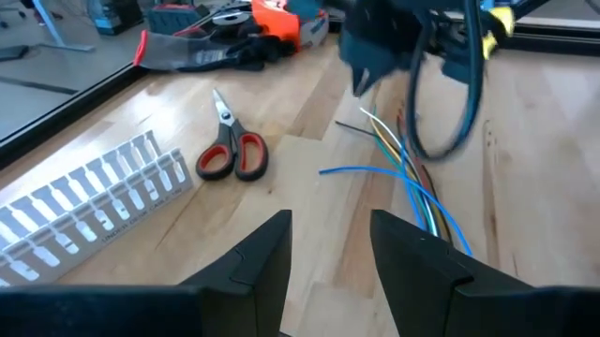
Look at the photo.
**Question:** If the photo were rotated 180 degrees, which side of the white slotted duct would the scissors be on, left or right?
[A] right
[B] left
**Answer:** B

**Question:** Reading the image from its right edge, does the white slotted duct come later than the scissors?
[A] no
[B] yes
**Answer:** B

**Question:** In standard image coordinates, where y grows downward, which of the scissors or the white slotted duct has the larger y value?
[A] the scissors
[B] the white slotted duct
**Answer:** B

